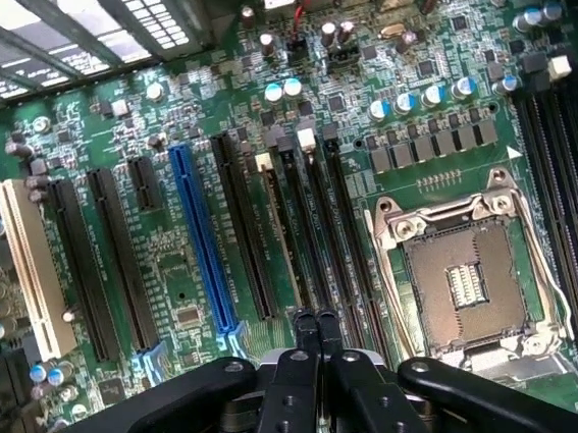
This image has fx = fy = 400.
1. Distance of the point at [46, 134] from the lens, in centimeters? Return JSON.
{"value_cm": 19.3}
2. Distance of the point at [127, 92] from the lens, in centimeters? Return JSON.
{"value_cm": 19.2}
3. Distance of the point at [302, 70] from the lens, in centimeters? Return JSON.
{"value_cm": 19.1}
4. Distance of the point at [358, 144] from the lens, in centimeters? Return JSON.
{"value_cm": 19.1}
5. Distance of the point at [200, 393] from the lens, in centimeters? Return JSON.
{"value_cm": 9.1}
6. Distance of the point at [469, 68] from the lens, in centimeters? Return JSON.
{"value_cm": 19.0}
